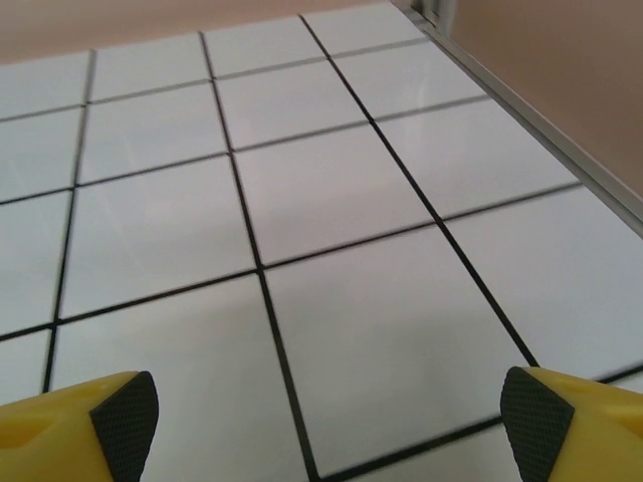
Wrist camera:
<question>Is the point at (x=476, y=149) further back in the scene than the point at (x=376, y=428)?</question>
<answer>Yes.</answer>
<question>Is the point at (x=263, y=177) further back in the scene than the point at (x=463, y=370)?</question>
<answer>Yes.</answer>
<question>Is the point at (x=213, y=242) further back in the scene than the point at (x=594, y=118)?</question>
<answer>No.</answer>
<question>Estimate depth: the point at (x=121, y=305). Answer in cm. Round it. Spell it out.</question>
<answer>Nineteen centimetres.</answer>
